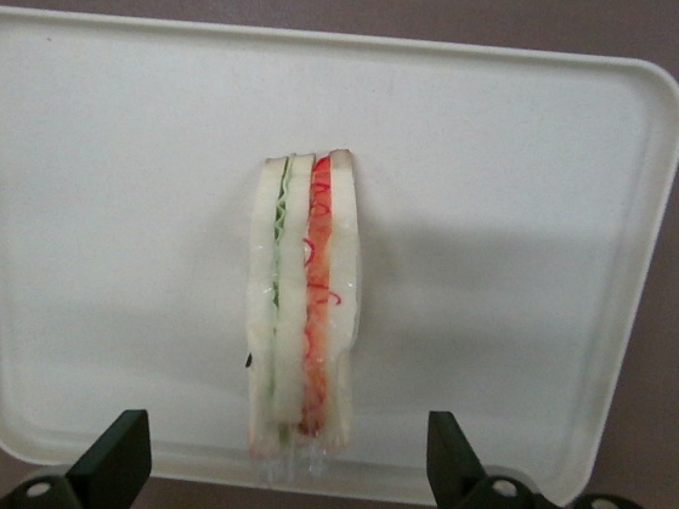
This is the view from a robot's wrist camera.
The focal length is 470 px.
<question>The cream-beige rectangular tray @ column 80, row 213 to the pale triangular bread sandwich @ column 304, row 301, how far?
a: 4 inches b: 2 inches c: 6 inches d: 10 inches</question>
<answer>c</answer>
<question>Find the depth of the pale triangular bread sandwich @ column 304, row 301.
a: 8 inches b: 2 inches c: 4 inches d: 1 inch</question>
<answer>a</answer>
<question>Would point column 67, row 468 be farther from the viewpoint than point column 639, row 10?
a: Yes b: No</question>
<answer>a</answer>
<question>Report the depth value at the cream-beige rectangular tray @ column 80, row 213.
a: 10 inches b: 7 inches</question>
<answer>a</answer>
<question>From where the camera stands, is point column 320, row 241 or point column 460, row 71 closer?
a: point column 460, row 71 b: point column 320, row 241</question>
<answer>b</answer>
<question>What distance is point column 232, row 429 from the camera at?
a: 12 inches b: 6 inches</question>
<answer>a</answer>
